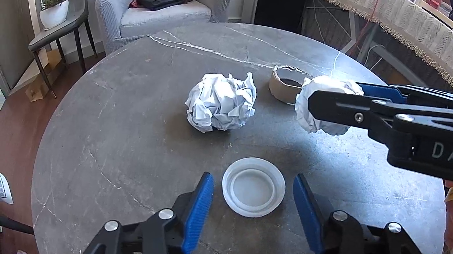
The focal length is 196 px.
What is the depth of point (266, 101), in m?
0.192
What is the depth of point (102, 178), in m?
0.110
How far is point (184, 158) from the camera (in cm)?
13.6
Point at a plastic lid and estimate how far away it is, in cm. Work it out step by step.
Position in the image: (253, 191)
Endpoints: (230, 164), (274, 209)
Size in pixels = √((274 − 230)² + (209 − 164)²) = 63 px
True size ≈ 4.2 cm
Depth = focal length × true size ÷ size in pixels = 196 × 4.2 ÷ 63 = 13.1 cm
